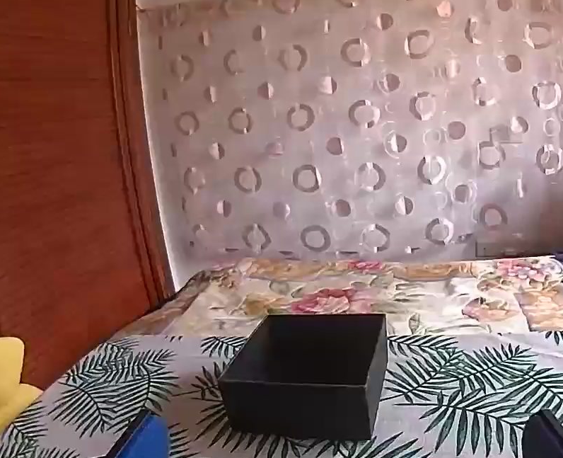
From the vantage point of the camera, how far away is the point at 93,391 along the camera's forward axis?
1.512ft

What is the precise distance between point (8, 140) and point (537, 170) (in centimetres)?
217.0

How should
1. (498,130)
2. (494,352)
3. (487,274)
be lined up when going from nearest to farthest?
(494,352) → (487,274) → (498,130)

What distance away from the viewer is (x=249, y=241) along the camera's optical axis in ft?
8.000

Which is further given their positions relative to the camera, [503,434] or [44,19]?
[44,19]

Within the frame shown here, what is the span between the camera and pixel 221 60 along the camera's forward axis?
7.357ft

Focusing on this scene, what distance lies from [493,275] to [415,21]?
1341 mm

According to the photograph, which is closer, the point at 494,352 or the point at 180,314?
the point at 494,352

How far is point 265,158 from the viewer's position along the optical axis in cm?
230.7

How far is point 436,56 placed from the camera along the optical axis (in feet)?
6.346

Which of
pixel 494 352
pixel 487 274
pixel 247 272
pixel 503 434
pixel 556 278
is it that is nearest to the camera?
pixel 503 434

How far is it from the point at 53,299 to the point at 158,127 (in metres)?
1.559

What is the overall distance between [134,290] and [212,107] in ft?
4.056

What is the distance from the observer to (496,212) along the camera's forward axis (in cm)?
201.2

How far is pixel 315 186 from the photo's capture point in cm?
226.5

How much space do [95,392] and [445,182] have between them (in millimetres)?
1963

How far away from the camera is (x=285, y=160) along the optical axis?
2.277 metres

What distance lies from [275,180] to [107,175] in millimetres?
1104

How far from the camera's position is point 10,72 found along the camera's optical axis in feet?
3.068

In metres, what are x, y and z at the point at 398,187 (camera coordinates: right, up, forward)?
(0.584, 0.215, 2.145)

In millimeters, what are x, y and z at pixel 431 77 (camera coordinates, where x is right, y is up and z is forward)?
(706, 766, 1968)

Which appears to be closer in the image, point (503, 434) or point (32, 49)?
point (503, 434)

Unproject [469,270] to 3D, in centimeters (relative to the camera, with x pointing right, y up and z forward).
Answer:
(63.4, -13.1, 137.3)
